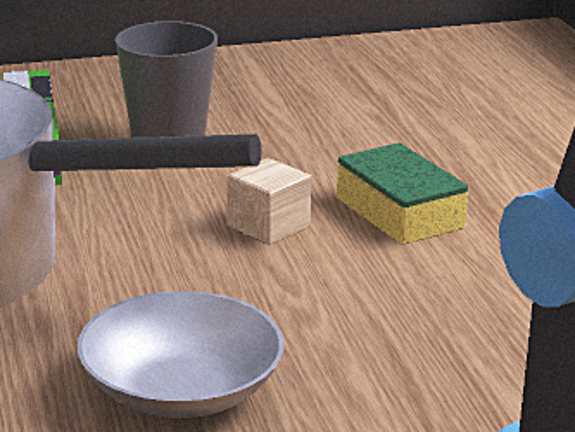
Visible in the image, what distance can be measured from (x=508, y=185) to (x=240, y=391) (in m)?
0.425

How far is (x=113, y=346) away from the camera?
3.107 ft

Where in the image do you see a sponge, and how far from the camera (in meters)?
(401,192), 1.114 meters

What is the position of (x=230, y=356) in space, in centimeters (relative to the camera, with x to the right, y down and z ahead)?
(-3.8, 9.4, 95.6)

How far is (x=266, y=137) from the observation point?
1.300 meters

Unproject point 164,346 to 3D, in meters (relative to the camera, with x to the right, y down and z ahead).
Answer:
(-0.083, 0.088, 0.966)

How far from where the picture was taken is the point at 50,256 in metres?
1.067

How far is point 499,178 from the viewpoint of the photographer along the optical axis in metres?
1.230

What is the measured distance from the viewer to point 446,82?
1.427 metres

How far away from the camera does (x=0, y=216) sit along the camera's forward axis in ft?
3.248

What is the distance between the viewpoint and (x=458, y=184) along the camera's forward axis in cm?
113.0

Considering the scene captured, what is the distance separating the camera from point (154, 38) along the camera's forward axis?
126.1cm
